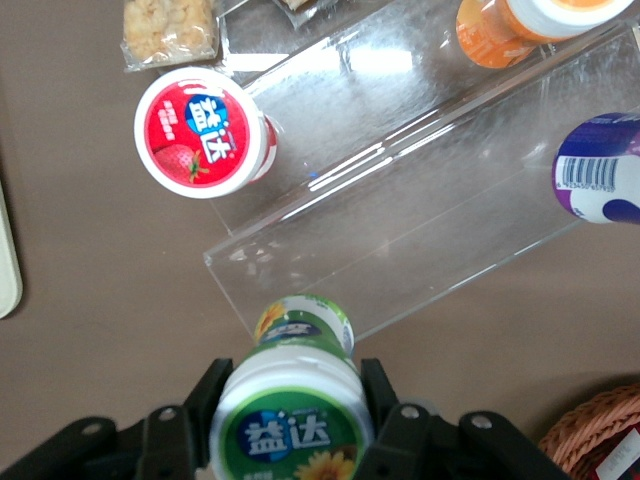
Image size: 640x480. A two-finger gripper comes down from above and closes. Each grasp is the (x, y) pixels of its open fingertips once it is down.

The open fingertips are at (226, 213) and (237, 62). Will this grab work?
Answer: Yes

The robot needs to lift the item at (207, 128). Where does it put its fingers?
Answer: [[201, 213], [235, 62]]

